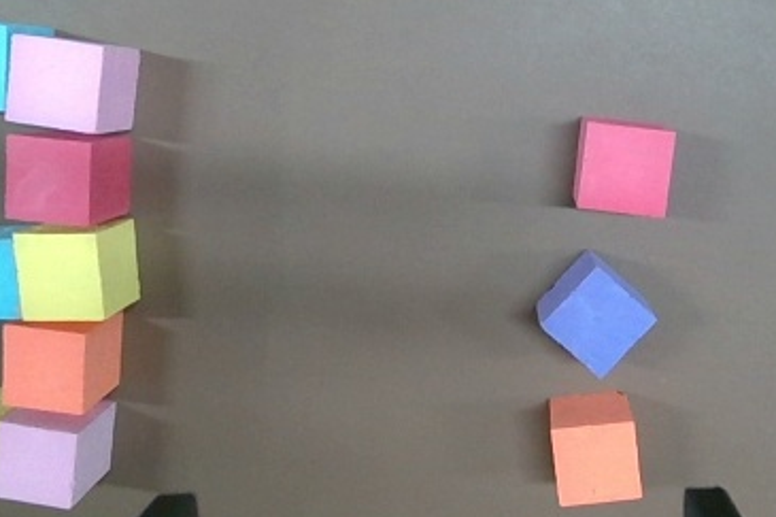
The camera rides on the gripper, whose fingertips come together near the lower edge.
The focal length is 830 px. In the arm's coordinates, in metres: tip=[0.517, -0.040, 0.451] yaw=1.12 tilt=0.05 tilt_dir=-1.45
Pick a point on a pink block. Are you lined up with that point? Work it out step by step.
Pink block: pixel (623, 175)
Spot straight below the gripper: (505, 192)
Error right in the picture ≈ 0.080 m
Error up in the picture ≈ 0.020 m
Picture right, in the arm's axes = (cos(yaw), sin(yaw)) = (cos(1.12), sin(1.12)) = (0.436, 0.900)
Picture up, in the arm's axes = (-sin(yaw), cos(yaw)) = (-0.900, 0.436)
Move = error right · picture right + error up · picture up = 0.080 · (0.436, 0.900) + 0.020 · (-0.900, 0.436) = (0.017, 0.081) m
New position = tip + move = (0.517, -0.040) + (0.017, 0.081) = (0.534, 0.041) m
Length of the move = √(0.017² + 0.081²) = 0.083 m
Lined up (within 0.02 m)? 0.083 ≥ 0.02, so no
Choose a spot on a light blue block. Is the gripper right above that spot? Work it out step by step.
Light blue block: pixel (589, 313)
Spot straight below the gripper: (505, 192)
Error right in the picture ≈ 0.059 m
Error up in the picture ≈ -0.075 m
Picture right, in the arm's axes = (cos(yaw), sin(yaw)) = (cos(1.12), sin(1.12)) = (0.436, 0.900)
Picture up, in the arm's axes = (-sin(yaw), cos(yaw)) = (-0.900, 0.436)
Move = error right · picture right + error up · picture up = 0.059 · (0.436, 0.900) + (-0.075) · (-0.900, 0.436) = (0.093, 0.020) m
New position = tip + move = (0.517, -0.040) + (0.093, 0.020) = (0.610, -0.020) m
Length of the move = √(0.093² + 0.020²) = 0.095 m
Lined up (within 0.02 m)? 0.095 ≥ 0.02, so no
